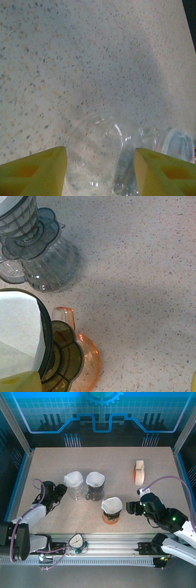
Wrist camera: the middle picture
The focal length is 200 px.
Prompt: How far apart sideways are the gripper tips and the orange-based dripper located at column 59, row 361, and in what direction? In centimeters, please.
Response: 6cm to the left

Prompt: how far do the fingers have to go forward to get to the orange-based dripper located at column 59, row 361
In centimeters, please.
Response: 10cm

